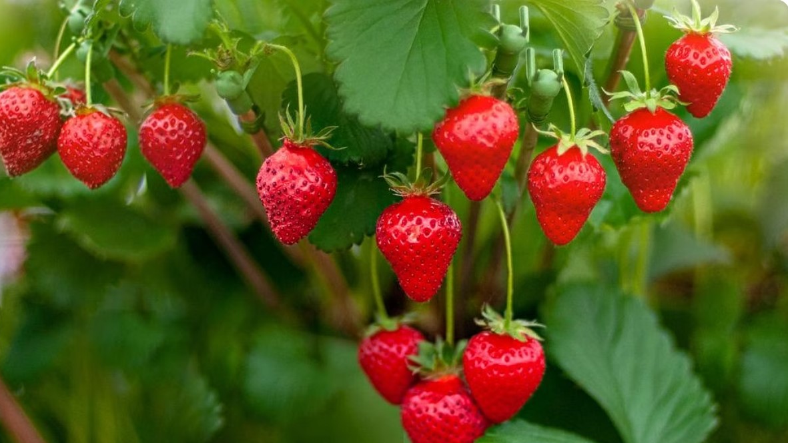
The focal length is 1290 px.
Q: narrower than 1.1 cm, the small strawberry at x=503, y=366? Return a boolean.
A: False
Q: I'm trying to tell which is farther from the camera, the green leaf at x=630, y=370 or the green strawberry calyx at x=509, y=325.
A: The green leaf is further.
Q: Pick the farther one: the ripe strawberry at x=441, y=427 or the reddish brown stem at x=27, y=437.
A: the reddish brown stem
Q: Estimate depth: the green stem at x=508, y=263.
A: About 44 cm from the camera.
